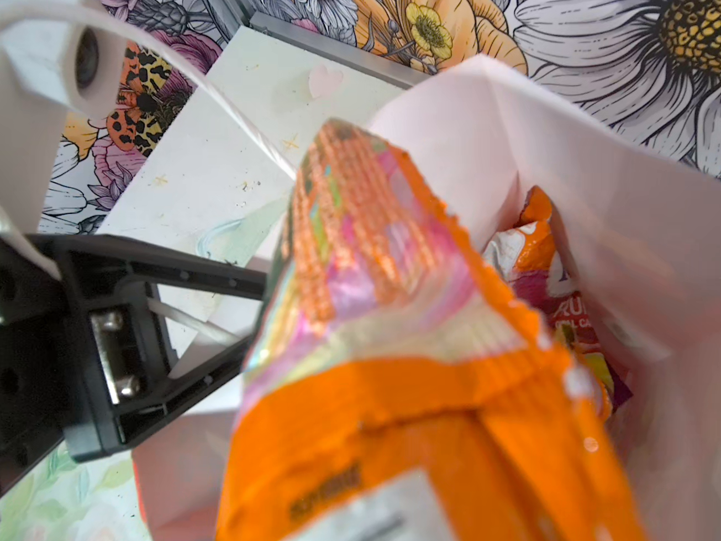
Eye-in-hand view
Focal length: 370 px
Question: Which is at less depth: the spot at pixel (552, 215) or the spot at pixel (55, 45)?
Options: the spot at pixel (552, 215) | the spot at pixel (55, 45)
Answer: the spot at pixel (55, 45)

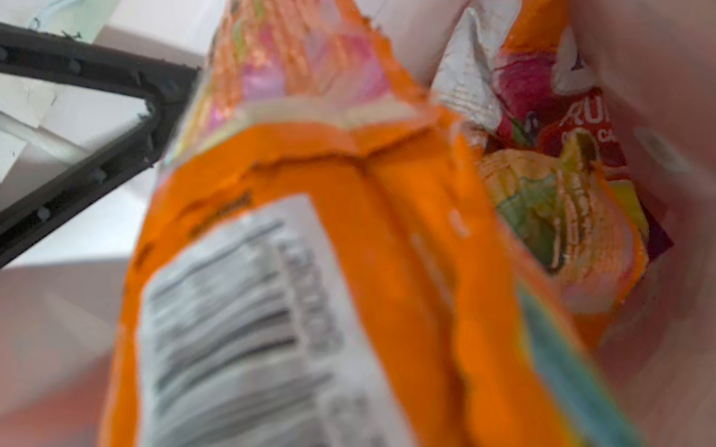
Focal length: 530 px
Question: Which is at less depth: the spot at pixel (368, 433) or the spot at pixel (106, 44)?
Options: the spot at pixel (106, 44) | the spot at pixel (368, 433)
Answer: the spot at pixel (368, 433)

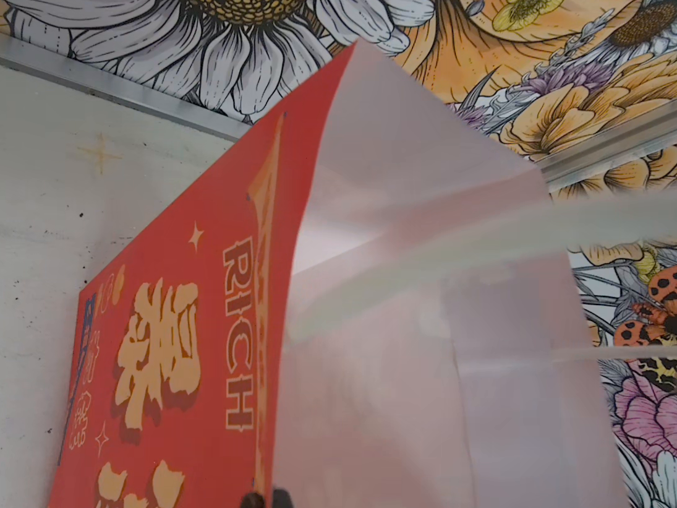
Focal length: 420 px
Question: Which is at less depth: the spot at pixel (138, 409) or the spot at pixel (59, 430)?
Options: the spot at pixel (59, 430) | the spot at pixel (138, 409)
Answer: the spot at pixel (138, 409)

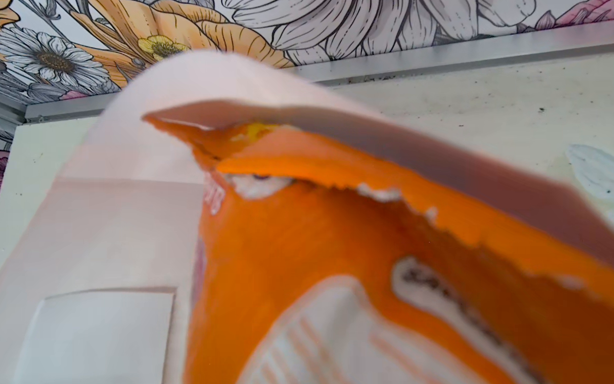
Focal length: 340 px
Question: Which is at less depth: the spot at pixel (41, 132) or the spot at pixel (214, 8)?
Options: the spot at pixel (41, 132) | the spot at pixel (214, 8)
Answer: the spot at pixel (214, 8)

